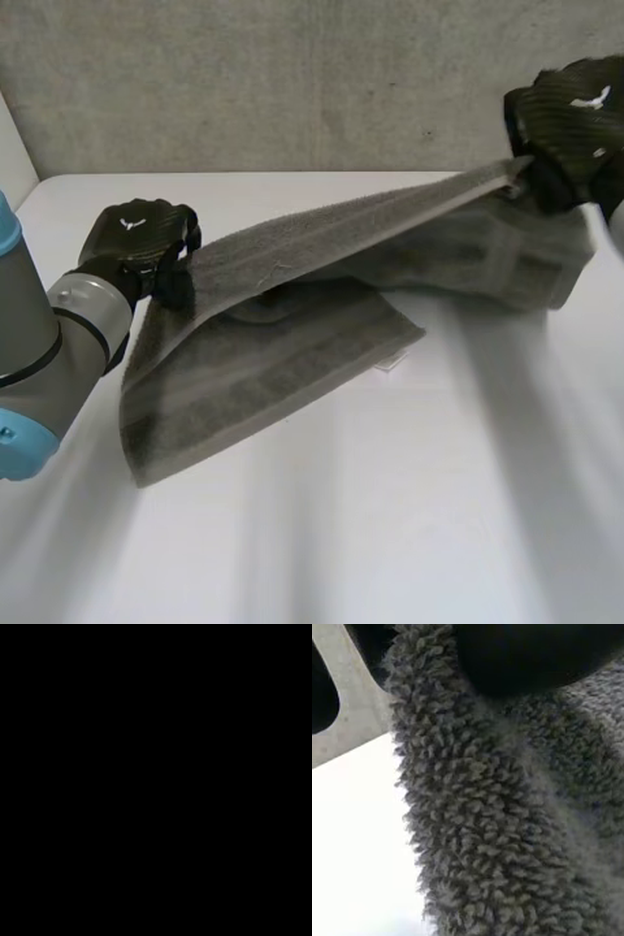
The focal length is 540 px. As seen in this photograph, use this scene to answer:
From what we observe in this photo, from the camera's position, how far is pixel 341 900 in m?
0.36

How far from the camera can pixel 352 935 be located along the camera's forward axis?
0.33 meters

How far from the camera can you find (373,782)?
1.757 feet

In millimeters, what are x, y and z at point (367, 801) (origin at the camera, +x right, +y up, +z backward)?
(-94, -20, -495)

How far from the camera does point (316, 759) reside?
2.079 ft

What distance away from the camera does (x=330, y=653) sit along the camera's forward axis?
0.61 m

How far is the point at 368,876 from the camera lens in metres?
0.38

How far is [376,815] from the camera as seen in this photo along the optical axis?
1.527 feet

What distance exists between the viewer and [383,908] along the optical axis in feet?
1.12

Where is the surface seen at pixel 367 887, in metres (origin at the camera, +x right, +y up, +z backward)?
(-0.070, -0.074, -0.368)

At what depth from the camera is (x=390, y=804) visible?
0.48 meters

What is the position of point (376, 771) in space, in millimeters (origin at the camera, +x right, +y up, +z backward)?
(-96, 9, -556)
